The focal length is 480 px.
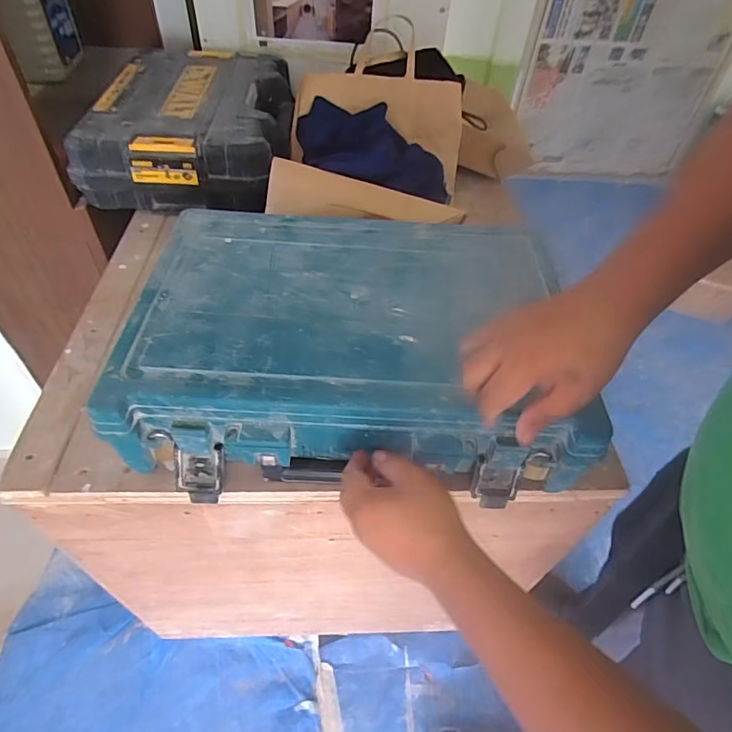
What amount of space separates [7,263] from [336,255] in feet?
2.221

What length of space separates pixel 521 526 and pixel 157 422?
43.8 centimetres

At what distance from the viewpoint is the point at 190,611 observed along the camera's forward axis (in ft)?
2.695

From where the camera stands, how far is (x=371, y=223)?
62.0 centimetres

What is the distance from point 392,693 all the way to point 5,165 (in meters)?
1.186

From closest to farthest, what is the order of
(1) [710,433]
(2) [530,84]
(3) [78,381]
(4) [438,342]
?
(1) [710,433] < (4) [438,342] < (3) [78,381] < (2) [530,84]

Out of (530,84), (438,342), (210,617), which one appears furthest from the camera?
(530,84)

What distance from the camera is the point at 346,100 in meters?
0.833

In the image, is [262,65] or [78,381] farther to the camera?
[262,65]

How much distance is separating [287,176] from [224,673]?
0.988m

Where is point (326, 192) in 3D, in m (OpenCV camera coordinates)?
(-0.057, -0.249, 0.695)

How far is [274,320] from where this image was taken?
50.0 cm

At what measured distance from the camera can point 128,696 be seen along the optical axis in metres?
0.988

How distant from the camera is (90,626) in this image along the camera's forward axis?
1050 millimetres

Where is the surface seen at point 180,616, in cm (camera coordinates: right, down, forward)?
(-32.3, 43.6, 84.0)

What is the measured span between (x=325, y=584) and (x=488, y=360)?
1.711ft

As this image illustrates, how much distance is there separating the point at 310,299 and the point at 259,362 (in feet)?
0.337

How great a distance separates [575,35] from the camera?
6.392 ft

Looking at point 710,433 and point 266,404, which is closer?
point 710,433

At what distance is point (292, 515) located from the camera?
551 millimetres

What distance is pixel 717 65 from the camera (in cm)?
204.5

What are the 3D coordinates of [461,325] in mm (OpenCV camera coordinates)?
(99, -42, 504)
